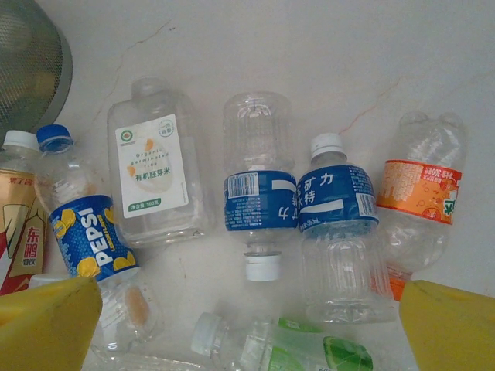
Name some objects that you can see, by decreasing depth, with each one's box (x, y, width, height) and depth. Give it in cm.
metal mesh basket: [0, 0, 72, 141], 31.5 cm
clear flat plastic bottle: [108, 77, 107, 171], 27.2 cm
clear flat plastic bottle: [35, 124, 127, 228], 26.5 cm
clear bottle blue label: [50, 196, 88, 85], 26.3 cm
clear bottle blue label: [224, 171, 74, 60], 24.1 cm
clear flat plastic bottle: [224, 92, 73, 189], 24.0 cm
clear bottle blue label: [297, 165, 81, 66], 23.7 cm
clear flat plastic bottle: [377, 111, 90, 189], 23.4 cm
clear flat plastic bottle: [191, 313, 207, 58], 22.6 cm
clear flat plastic bottle: [298, 133, 96, 190], 21.4 cm

